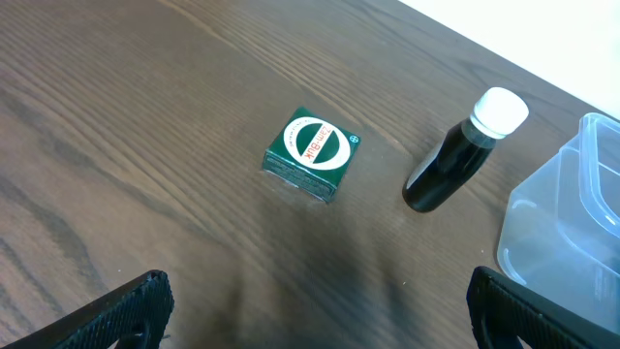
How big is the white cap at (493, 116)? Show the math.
Physical size: about 3.4 cm
Edge pixels: (480, 130), (516, 95)
Size in pixels = sqrt((516 - 480)^2 + (130 - 95)^2) = 50 px
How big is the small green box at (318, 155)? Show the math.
Physical size: about 6.0 cm
Edge pixels: (278, 135), (345, 170)
Size in pixels = sqrt((345 - 278)^2 + (170 - 135)^2) = 76 px
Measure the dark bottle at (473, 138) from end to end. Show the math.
Physical size: about 11.5 cm
Edge pixels: (410, 206), (514, 95)
Size in pixels = sqrt((514 - 410)^2 + (206 - 95)^2) = 152 px
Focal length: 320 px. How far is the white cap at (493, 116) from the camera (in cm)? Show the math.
Distance from the camera = focal length * physical size / size in pixels = 320 * 3.4 / 50 = 21.8 cm
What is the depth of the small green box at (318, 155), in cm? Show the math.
Distance from the camera = focal length * physical size / size in pixels = 320 * 6.0 / 76 = 25.3 cm
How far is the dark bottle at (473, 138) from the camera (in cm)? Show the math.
Distance from the camera = focal length * physical size / size in pixels = 320 * 11.5 / 152 = 24.2 cm
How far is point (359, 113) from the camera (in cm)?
33.6
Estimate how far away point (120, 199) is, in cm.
21.5
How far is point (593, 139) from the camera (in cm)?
23.4
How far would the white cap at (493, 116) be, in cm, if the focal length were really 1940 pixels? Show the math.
Distance from the camera = focal length * physical size / size in pixels = 1940 * 3.4 / 50 = 131.9 cm
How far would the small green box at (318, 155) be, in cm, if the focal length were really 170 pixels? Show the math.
Distance from the camera = focal length * physical size / size in pixels = 170 * 6.0 / 76 = 13.4 cm
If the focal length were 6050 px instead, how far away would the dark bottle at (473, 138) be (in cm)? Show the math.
Distance from the camera = focal length * physical size / size in pixels = 6050 * 11.5 / 152 = 457.7 cm
